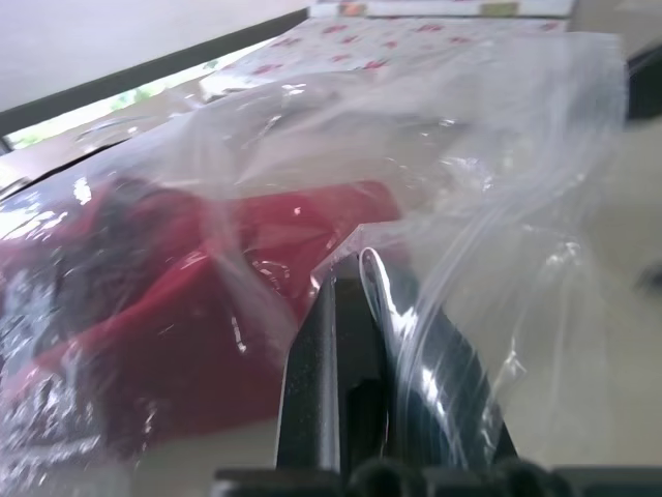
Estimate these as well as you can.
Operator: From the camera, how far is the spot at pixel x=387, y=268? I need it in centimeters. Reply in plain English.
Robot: Depth: 8 centimetres.
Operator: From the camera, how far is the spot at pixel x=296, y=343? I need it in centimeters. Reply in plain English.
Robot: Depth: 7 centimetres.
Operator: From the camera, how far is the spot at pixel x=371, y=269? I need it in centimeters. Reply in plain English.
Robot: Depth: 8 centimetres.
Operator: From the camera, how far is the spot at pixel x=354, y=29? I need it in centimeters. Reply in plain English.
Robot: Depth: 48 centimetres.
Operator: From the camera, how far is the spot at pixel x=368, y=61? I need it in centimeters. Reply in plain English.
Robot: Depth: 40 centimetres.
